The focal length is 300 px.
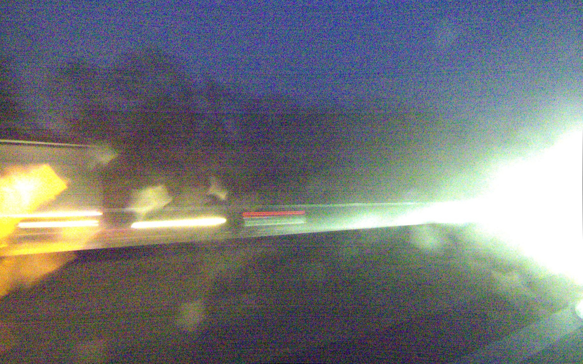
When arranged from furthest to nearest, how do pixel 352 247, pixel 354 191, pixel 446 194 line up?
pixel 446 194
pixel 354 191
pixel 352 247

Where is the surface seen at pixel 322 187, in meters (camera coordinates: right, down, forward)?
(4.05, 0.44, 41.86)

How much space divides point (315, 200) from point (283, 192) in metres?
4.54

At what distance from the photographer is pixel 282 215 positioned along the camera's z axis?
41.0ft

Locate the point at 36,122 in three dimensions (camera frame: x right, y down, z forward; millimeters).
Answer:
(-9893, -2281, 11497)

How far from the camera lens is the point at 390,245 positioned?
3700 millimetres

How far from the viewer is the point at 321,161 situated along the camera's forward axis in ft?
163

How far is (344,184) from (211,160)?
19435 millimetres

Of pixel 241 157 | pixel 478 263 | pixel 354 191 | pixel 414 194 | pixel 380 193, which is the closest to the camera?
pixel 478 263

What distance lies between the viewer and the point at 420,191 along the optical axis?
53.1 meters

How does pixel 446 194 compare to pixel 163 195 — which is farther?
pixel 446 194

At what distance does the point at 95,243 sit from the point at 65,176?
2823 mm

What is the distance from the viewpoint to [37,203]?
11.5 metres

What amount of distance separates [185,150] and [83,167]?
2105 cm

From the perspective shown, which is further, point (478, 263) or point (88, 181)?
point (88, 181)

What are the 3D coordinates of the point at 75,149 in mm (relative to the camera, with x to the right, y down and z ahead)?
(-8859, -1373, 12147)

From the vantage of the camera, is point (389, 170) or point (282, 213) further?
point (389, 170)

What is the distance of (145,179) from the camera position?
105 ft

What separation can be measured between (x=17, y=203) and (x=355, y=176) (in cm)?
4174

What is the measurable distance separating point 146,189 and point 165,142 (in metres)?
10.9

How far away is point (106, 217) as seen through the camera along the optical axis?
41.2 ft

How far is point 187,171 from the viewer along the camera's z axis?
108ft

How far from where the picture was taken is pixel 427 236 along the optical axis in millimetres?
4026
